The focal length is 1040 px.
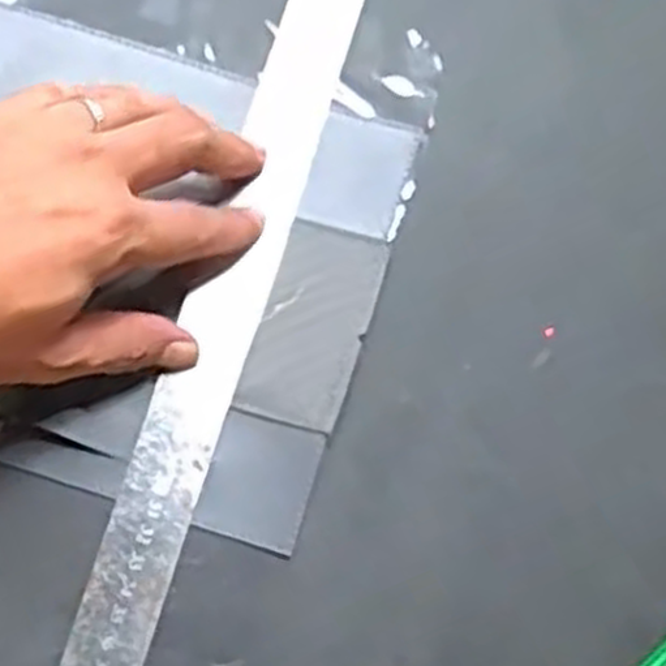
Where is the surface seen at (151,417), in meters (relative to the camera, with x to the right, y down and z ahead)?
(-0.067, 0.031, 0.375)

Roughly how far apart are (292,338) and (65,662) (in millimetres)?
145

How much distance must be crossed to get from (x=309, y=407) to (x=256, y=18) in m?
0.164

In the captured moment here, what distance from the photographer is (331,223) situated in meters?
0.411

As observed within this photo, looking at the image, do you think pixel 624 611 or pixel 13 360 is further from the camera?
pixel 624 611

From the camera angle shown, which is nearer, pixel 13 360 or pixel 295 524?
pixel 13 360

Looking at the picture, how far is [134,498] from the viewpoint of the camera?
36.8cm

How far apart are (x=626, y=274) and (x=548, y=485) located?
0.089 meters

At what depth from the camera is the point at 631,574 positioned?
39.3cm

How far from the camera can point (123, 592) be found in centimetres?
35.9

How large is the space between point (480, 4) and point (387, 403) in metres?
0.173

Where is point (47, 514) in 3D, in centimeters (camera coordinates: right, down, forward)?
(-10.3, 6.6, 36.3)

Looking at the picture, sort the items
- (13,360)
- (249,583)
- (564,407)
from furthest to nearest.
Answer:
(564,407)
(249,583)
(13,360)

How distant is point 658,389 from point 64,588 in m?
0.237

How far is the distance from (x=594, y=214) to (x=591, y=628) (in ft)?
0.526

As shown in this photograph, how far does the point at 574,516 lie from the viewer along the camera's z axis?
0.399m

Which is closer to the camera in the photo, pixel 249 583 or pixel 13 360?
pixel 13 360

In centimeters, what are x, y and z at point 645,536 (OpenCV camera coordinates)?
(11.5, 7.6, 39.9)

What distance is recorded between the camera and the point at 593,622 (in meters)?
0.386

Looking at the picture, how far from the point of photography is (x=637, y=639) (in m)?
0.384

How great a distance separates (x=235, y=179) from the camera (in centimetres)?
40.7

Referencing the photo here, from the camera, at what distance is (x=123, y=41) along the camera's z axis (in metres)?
0.424

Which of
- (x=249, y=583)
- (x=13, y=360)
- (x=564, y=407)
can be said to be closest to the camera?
(x=13, y=360)
